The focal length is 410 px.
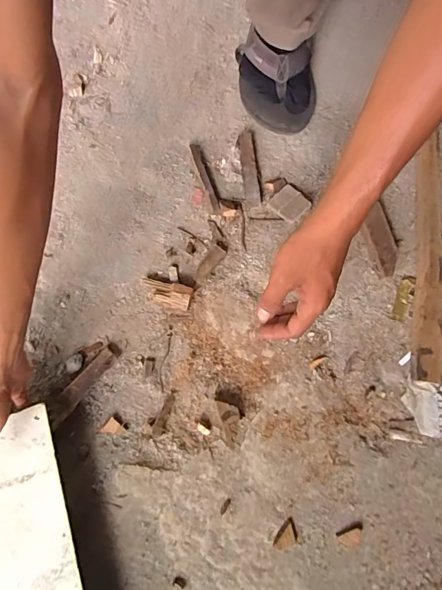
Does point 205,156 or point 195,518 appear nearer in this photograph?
point 195,518

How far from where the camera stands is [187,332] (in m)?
0.551

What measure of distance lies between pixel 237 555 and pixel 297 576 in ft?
0.217

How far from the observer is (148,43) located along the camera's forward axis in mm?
646

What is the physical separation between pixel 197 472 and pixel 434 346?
31.7 centimetres

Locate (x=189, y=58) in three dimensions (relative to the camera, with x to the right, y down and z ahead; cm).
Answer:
(-5.2, -39.0, 63.3)

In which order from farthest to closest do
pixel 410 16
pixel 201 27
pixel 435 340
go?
pixel 201 27 → pixel 435 340 → pixel 410 16

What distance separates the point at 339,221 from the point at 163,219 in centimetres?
29.2

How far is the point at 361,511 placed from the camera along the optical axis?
1.614 feet

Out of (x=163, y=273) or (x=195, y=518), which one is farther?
(x=163, y=273)

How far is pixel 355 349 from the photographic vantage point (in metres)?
0.534

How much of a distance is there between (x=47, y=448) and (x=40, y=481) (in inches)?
1.29

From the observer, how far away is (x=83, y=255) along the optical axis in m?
0.571

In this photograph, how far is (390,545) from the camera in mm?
485

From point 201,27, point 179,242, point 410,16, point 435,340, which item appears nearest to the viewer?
point 410,16

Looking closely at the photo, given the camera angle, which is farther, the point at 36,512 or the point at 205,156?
the point at 205,156

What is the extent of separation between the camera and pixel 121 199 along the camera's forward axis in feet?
1.920

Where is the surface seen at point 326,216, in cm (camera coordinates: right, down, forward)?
(9.2, -7.2, 35.8)

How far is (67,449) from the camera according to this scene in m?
0.515

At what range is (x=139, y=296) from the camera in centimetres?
55.9

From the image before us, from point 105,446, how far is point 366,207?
0.404 metres

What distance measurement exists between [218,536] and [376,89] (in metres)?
0.480

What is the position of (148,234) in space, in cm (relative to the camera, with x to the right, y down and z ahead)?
(-10.2, -9.0, 57.3)
